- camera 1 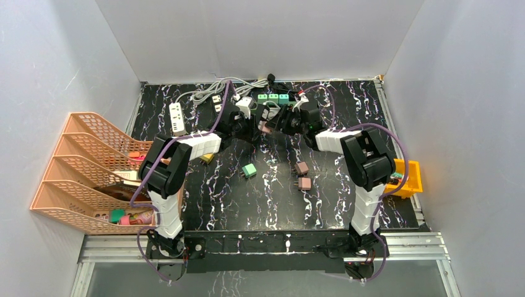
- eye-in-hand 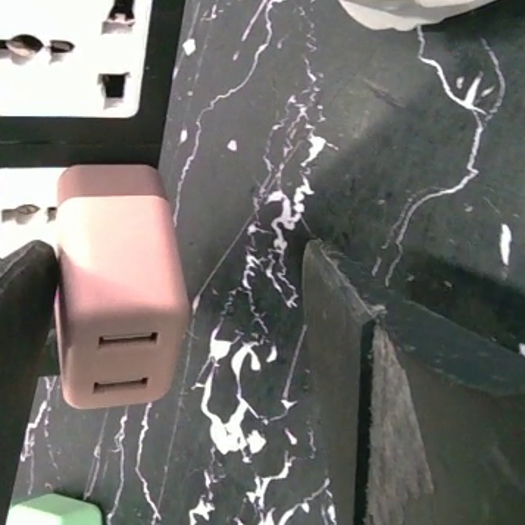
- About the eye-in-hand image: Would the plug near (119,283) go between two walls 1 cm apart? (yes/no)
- No.
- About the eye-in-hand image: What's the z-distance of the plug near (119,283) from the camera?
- About 13.5 cm.
